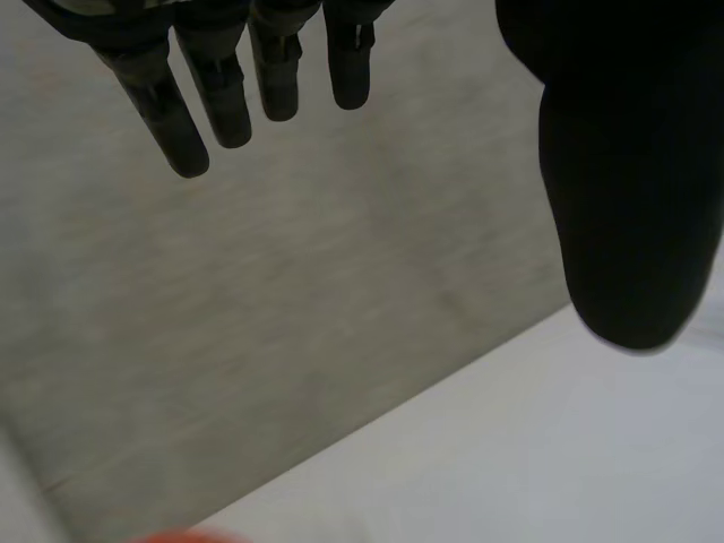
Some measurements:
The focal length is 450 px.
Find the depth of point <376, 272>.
Point <376, 272> sits 0.657 meters from the camera.
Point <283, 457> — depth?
In camera coordinates, point <283, 457> has a depth of 0.623 meters.
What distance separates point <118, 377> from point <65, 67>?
From point <118, 377> to point <65, 67> it is 0.387 meters.
